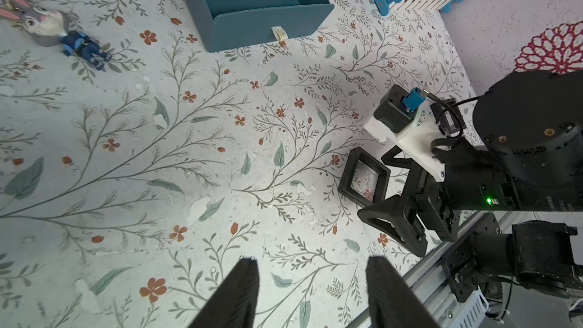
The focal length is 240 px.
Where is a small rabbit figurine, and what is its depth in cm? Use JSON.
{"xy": [44, 23], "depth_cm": 21.2}
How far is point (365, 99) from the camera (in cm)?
43.4
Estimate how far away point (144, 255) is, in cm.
22.3
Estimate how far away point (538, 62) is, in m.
0.583
